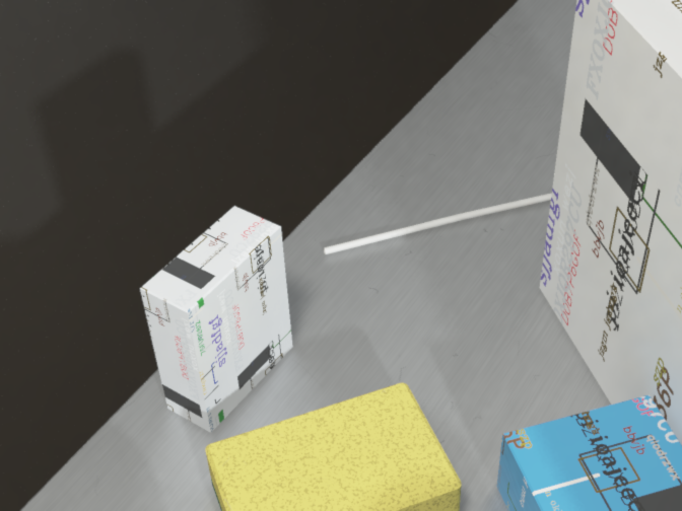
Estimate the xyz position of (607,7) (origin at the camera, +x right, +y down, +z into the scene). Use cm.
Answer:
(11.6, -10.8, 46.4)

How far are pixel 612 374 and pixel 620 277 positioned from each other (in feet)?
0.202

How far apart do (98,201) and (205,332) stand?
469mm

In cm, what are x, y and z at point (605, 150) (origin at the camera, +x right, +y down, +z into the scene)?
(12.3, -4.9, 49.6)

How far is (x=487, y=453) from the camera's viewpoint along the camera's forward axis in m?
0.536

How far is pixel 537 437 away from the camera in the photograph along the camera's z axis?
489 mm

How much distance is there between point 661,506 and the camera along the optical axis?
46.0cm

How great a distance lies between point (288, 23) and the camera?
43.67 inches

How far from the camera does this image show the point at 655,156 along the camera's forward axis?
1.482 feet

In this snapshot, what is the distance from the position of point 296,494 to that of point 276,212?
760 mm

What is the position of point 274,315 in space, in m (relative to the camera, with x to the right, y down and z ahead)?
(-0.035, 0.032, 0.561)

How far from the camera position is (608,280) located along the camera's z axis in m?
0.525

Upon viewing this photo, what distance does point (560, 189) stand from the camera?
0.557 m

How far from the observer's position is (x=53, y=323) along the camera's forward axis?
0.952 metres

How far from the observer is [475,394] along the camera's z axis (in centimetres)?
56.4

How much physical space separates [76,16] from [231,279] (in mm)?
415

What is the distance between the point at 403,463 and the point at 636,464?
106 millimetres
